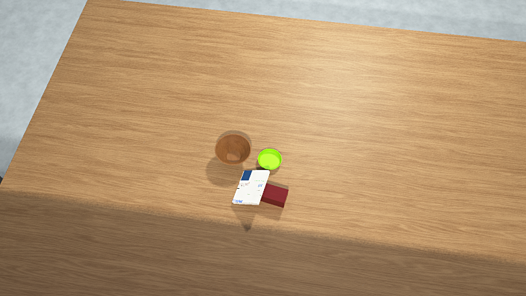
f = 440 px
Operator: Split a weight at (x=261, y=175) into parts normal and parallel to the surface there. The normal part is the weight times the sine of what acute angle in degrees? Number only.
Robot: 59
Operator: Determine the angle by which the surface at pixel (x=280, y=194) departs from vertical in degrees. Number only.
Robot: 90
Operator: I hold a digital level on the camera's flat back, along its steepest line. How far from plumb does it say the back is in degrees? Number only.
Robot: 59
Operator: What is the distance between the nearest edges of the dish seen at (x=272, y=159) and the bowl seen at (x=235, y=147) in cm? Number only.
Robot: 3.3
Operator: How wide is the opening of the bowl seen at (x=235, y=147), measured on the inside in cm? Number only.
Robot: 9.6
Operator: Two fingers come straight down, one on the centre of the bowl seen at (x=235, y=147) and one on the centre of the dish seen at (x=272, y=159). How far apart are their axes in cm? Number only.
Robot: 10.4
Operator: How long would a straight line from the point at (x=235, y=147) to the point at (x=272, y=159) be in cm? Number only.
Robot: 11.0
